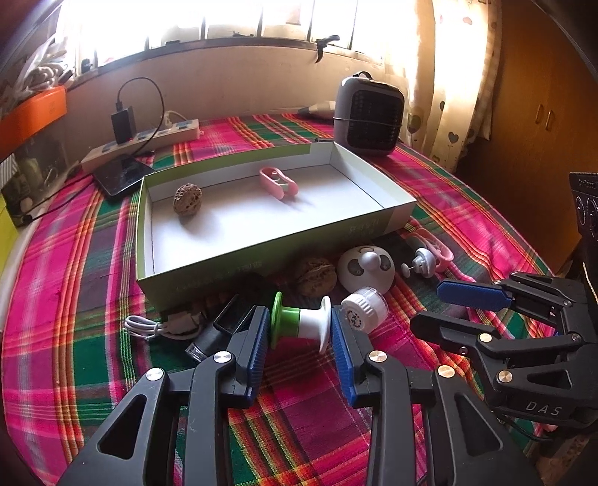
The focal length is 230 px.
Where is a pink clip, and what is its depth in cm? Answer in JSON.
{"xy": [275, 181], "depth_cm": 23.5}
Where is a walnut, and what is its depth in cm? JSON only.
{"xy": [187, 198], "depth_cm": 18.6}
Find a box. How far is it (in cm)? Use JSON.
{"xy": [345, 203], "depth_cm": 24.1}
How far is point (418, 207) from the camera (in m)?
0.261
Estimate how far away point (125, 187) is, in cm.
22.3
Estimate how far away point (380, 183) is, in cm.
23.7
